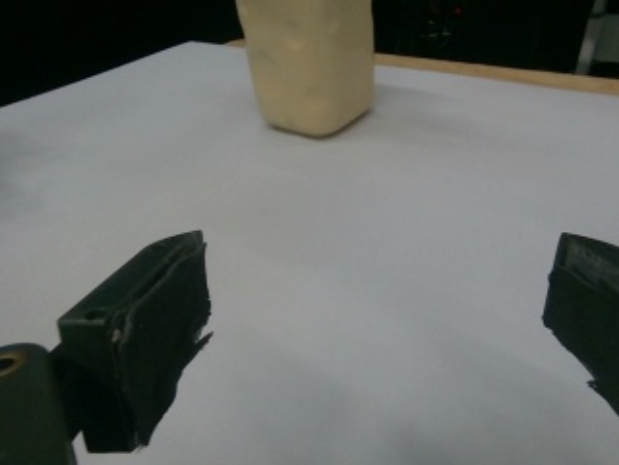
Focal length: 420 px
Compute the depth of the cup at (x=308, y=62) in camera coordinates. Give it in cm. 30.1 centimeters.
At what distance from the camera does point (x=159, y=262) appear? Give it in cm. 7.9 centimeters.
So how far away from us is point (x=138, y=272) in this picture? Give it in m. 0.076 meters.
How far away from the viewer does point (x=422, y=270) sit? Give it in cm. 21.4 centimeters.
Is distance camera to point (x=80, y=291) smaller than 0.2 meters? No.
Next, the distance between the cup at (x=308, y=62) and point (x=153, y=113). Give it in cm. 20.9 centimeters.
